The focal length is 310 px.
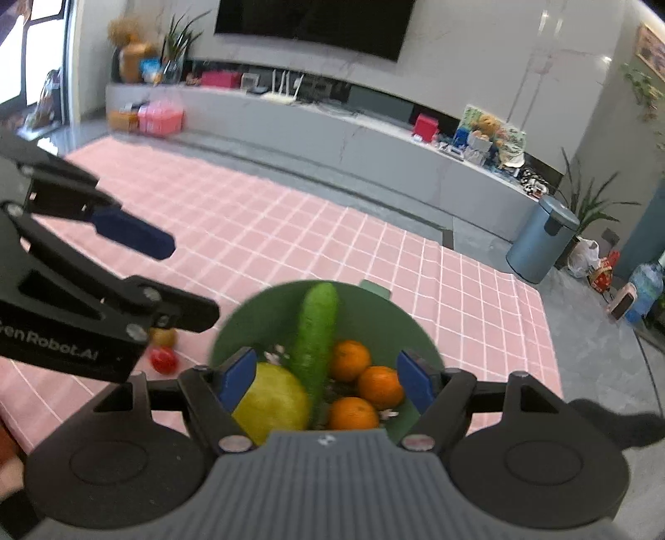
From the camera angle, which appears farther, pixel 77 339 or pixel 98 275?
pixel 98 275

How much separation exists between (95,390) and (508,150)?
75.76 inches

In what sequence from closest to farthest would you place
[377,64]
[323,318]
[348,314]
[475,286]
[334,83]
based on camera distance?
1. [323,318]
2. [348,314]
3. [475,286]
4. [377,64]
5. [334,83]

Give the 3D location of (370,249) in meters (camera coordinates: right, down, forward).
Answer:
(0.066, -0.050, 0.487)

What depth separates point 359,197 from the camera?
1.536 metres

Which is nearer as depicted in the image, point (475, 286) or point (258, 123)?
point (475, 286)

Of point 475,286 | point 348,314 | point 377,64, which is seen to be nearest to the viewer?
point 348,314

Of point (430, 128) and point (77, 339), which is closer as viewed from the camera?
point (77, 339)

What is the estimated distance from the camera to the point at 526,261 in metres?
1.295

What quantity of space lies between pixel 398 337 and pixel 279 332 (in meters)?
0.116

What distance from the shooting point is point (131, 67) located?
156.7 cm

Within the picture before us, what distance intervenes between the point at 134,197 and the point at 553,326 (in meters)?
1.572

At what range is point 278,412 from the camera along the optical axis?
0.182 m

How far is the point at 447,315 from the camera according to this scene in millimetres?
415

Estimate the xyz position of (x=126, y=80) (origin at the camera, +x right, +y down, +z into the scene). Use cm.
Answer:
(-159.3, -157.0, 165.6)

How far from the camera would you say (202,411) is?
6.9 centimetres

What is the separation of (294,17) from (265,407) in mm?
1950

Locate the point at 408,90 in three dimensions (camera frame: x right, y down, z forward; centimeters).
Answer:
(45.4, -108.9, 150.2)

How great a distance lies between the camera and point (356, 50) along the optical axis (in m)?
1.364

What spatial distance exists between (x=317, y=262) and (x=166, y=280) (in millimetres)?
207

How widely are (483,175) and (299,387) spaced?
1604mm

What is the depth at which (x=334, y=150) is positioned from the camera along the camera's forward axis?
5.330ft

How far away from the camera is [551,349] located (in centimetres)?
40.7
